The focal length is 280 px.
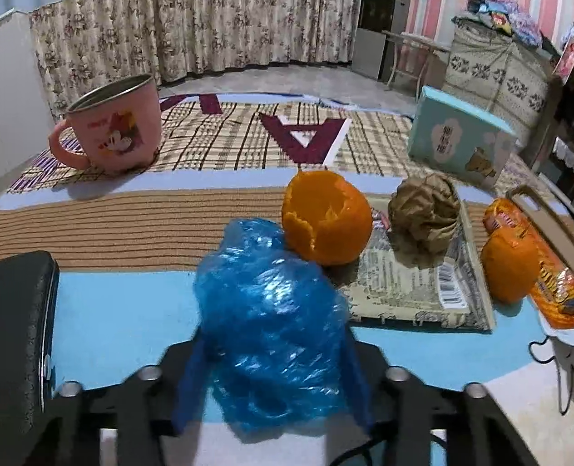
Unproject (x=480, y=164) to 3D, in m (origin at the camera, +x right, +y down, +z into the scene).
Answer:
(0.204, -0.075, 0.239)

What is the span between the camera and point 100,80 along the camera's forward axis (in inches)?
57.74

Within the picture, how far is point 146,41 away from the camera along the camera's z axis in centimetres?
147.5

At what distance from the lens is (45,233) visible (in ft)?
0.507

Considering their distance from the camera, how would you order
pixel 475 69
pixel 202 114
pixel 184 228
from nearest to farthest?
pixel 184 228
pixel 202 114
pixel 475 69

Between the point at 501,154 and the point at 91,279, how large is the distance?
36.5cm

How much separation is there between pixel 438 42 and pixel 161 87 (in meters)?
2.459

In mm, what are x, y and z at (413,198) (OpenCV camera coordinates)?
(71, -20, 147)

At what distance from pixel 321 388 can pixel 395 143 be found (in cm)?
26.9

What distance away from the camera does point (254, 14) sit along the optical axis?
5.978ft

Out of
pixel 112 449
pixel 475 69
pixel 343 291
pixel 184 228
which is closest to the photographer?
pixel 112 449

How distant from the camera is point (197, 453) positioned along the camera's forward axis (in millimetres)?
82

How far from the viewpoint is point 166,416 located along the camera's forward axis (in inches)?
2.26

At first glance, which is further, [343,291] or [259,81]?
[259,81]

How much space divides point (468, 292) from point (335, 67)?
299.0cm

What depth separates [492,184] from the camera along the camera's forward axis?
0.245 m

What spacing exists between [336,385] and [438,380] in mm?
63

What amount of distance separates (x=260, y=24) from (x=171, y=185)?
8.087 ft

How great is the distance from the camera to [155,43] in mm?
1527

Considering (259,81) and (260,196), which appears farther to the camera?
(259,81)

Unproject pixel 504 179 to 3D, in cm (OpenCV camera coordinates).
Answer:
(27.4, -7.2, 27.1)

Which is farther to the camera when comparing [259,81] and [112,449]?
[259,81]

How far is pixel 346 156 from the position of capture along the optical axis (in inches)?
9.59
